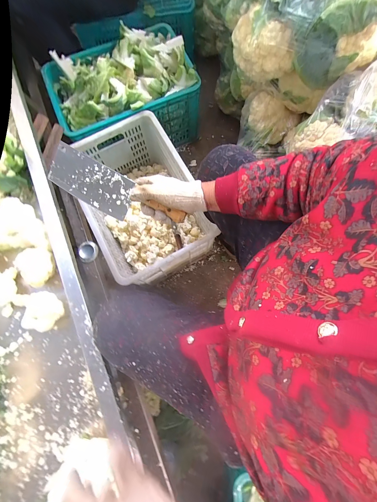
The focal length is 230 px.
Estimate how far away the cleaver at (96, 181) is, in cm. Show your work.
Edges: (52, 161), (130, 204)
Actual size ≈ 18.8 cm
Apparent size = sqrt((130 - 52)^2 + (204 - 161)^2) = 89 px
Distance = focal length * actual size / apparent size = 230 * 18.8 / 89 = 48.6 cm
